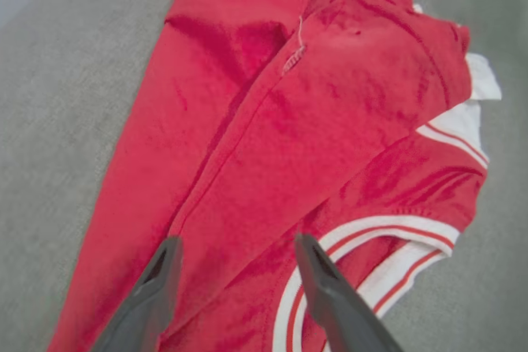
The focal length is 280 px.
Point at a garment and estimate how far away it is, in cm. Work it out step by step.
Position in the image: (274, 148)
Edge pixels: (108, 169), (410, 279)
Size in pixels = sqrt((410 - 108)**2 + (279 - 169)**2) = 321 px
Actual size ~ 21.8 cm
Depth = focal length * actual size / size in pixels = 280 * 21.8 / 321 = 19.0 cm
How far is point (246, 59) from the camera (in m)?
0.206
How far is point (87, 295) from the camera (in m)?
0.161
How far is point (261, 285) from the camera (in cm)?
18.0
